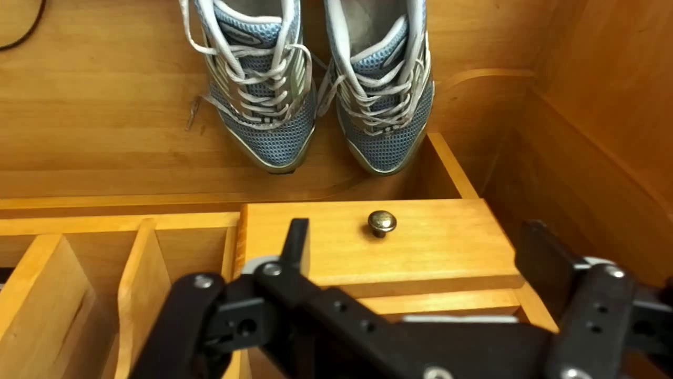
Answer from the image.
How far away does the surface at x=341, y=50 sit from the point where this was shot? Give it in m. 0.296 m.
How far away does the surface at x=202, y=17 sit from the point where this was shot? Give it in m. 0.269 m.
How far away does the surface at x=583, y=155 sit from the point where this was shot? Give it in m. 0.363 m.
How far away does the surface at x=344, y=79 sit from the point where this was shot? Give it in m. 0.309 m.
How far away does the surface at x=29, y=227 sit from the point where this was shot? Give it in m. 0.297 m.
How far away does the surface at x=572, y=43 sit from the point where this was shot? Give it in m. 0.379 m.
